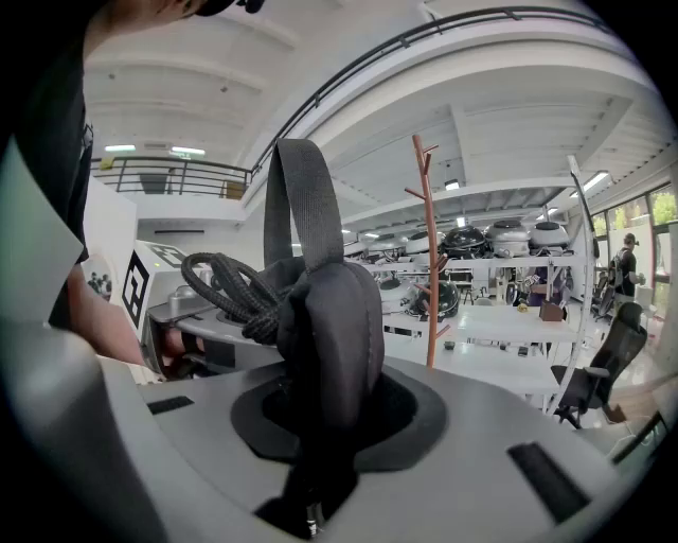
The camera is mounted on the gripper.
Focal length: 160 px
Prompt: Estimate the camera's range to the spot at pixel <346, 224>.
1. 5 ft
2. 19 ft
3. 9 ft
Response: 1

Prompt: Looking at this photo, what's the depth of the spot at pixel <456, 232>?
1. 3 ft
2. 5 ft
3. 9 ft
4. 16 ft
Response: 1

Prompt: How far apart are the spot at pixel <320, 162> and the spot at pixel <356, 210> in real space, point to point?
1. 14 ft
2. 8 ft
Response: 1

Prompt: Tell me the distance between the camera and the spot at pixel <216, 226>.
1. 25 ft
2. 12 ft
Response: 2

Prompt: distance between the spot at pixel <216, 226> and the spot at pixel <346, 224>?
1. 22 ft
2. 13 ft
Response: 2

